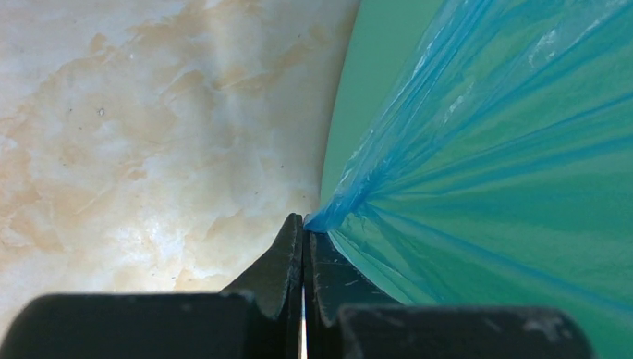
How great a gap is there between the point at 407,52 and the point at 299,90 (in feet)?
0.185

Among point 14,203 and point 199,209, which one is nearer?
point 14,203

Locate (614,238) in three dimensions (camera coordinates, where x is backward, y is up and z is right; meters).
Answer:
(-0.205, -0.030, 0.151)

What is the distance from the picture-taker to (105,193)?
0.164 meters

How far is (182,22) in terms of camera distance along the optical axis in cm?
15.8

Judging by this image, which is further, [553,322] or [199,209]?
[199,209]

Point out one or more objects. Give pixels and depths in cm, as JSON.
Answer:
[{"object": "bag", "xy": [506, 137], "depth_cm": 21.5}, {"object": "bare bin wall", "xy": [386, 35], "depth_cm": 19.6}]

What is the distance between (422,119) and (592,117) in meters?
0.092

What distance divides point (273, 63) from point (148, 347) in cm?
16.5

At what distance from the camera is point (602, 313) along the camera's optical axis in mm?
198

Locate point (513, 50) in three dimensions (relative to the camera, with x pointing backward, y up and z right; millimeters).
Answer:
(-209, 67, 102)

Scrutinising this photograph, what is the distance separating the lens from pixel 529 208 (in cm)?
21.5

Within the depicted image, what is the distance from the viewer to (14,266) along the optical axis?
15.5cm

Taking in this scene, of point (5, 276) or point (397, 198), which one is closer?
point (5, 276)

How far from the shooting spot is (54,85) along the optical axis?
5.66 inches

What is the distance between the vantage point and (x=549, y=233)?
0.212 metres

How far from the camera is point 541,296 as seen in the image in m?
0.203

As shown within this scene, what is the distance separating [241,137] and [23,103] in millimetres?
85
